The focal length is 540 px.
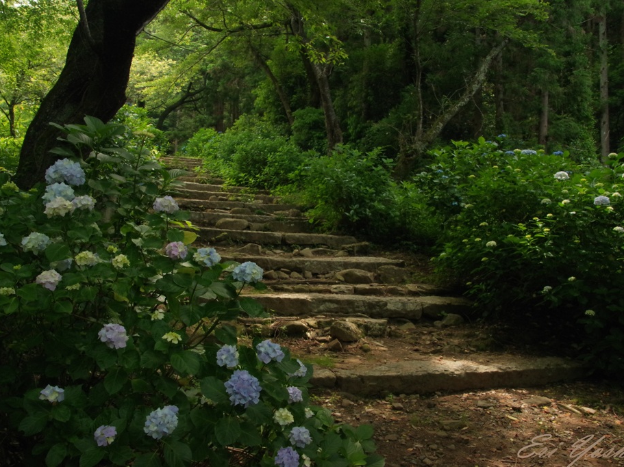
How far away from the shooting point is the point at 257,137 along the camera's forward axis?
12822 millimetres

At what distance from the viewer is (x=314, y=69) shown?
10687 millimetres

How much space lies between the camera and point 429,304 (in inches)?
182

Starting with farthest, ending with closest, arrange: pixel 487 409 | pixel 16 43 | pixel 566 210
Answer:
pixel 16 43 > pixel 566 210 > pixel 487 409

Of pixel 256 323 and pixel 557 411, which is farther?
pixel 256 323

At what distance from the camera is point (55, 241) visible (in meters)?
1.86

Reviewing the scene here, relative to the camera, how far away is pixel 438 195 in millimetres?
5284

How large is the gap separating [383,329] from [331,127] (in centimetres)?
732

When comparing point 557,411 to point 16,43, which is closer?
point 557,411

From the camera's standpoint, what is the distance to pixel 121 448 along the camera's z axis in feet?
5.19

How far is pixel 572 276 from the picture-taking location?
362 cm

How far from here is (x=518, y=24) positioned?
12.4 meters

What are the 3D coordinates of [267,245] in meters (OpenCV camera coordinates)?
(-0.53, 0.14, 6.36)

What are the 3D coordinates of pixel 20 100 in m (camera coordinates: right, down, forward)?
(-6.29, -2.88, 11.64)

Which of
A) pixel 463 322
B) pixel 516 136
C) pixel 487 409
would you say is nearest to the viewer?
pixel 487 409

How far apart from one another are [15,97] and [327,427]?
11.7 metres

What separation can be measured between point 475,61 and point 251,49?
6.16 metres

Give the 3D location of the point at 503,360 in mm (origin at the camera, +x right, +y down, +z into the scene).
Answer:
(1302, 865, 3641)

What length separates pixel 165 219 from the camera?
1.96 metres

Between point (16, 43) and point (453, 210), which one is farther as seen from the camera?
point (16, 43)

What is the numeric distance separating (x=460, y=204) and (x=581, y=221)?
4.96ft

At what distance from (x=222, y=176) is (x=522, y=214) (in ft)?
24.9

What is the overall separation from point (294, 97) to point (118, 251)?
14903 millimetres
